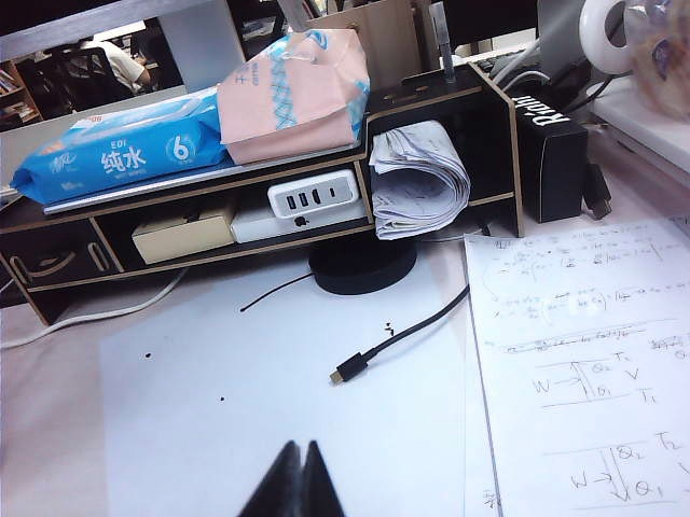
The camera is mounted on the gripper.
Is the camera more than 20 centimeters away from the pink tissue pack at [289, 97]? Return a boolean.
true
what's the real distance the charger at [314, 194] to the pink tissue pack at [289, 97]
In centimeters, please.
8.2
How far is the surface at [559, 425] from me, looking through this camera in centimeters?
26.5
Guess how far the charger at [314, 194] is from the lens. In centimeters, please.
42.7
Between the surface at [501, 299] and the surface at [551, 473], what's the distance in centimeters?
14.7
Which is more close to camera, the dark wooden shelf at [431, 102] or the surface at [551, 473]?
surface at [551, 473]
